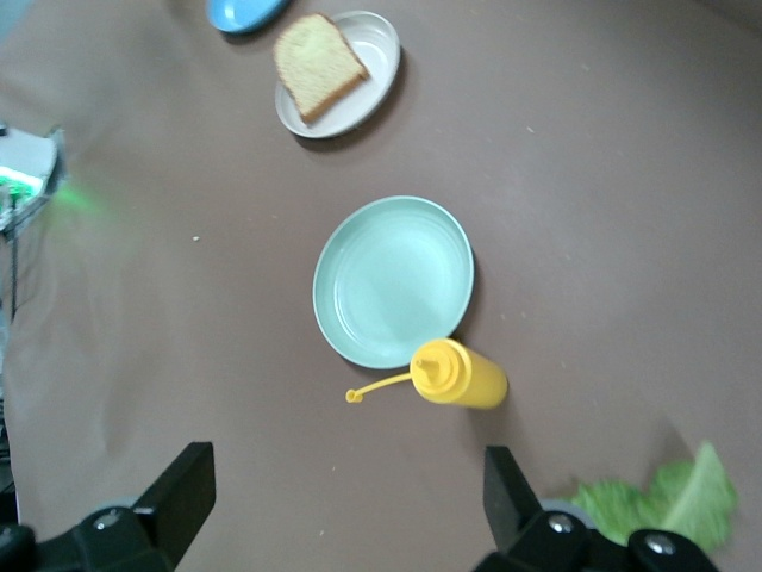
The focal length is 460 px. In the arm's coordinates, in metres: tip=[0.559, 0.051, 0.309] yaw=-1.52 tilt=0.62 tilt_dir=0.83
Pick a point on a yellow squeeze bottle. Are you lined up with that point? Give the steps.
Yellow squeeze bottle: at (448, 372)
Where the gripper would land if lowered vertically: (522, 440)
Error right in the image ≈ -0.018 m
Error up in the image ≈ 0.048 m
Image right, in the arm's axes = (cos(yaw), sin(yaw)) = (cos(-1.52), sin(-1.52)) = (0.051, -0.999)
Image up, in the arm's axes = (-sin(yaw), cos(yaw)) = (0.999, 0.051)
Move = error right × image right + error up × image up = -0.018 × (0.051, -0.999) + 0.048 × (0.999, 0.051) = (0.047, 0.020) m
Goal = tip + move = (0.559, 0.051) + (0.047, 0.020) = (0.606, 0.071) m
Distance to move = √(0.047² + 0.020²) = 0.051 m
Lined up (within 0.02 m)? 0.051 ≥ 0.02, so no
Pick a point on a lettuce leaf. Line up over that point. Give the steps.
Lettuce leaf: at (688, 501)
Where the gripper would land if lowered vertically: (522, 440)
Error right in the image ≈ 0.123 m
Error up in the image ≈ -0.044 m
Image right, in the arm's axes = (cos(yaw), sin(yaw)) = (cos(-1.52), sin(-1.52)) = (0.051, -0.999)
Image up, in the arm's axes = (-sin(yaw), cos(yaw)) = (0.999, 0.051)
Move = error right × image right + error up × image up = 0.123 × (0.051, -0.999) + (-0.044) × (0.999, 0.051) = (-0.038, -0.125) m
Goal = tip + move = (0.559, 0.051) + (-0.038, -0.125) = (0.521, -0.074) m
Distance to move = √((-0.038)² + (-0.125)²) = 0.131 m
Lined up before moving (within 0.02 m)? 0.131 ≥ 0.02, so no
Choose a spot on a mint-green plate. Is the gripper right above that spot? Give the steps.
Mint-green plate: at (393, 285)
Where the gripper would land if lowered vertically: (522, 440)
Error right in the image ≈ -0.126 m
Error up in the image ≈ 0.172 m
Image right, in the arm's axes = (cos(yaw), sin(yaw)) = (cos(-1.52), sin(-1.52)) = (0.051, -0.999)
Image up, in the arm's axes = (-sin(yaw), cos(yaw)) = (0.999, 0.051)
Move = error right × image right + error up × image up = -0.126 × (0.051, -0.999) + 0.172 × (0.999, 0.051) = (0.165, 0.135) m
Goal = tip + move = (0.559, 0.051) + (0.165, 0.135) = (0.724, 0.186) m
Distance to move = √(0.165² + 0.135²) = 0.213 m
Lined up (within 0.02 m)? 0.213 ≥ 0.02, so no
